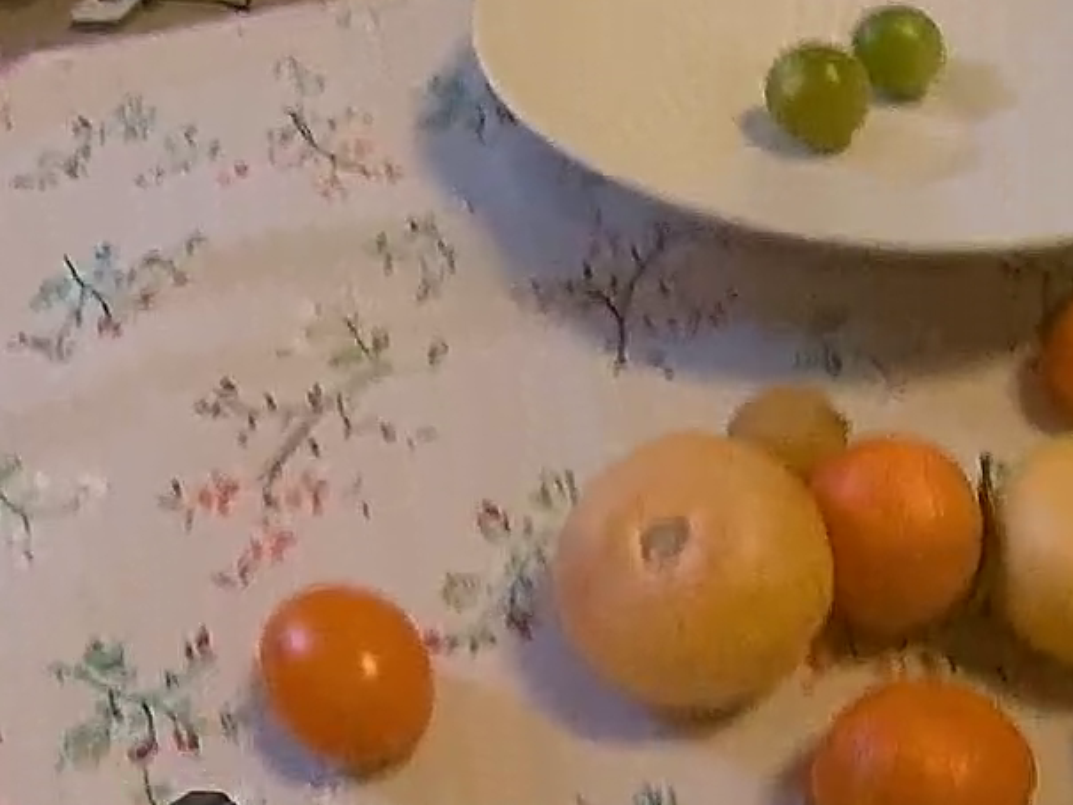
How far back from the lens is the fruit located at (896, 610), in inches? about 9.9 in
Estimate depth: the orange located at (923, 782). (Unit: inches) about 8.4 in
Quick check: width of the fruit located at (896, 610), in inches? about 1.2 in
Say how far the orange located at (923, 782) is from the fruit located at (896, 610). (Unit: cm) about 4.7 cm
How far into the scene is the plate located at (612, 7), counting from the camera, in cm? about 37.4 cm
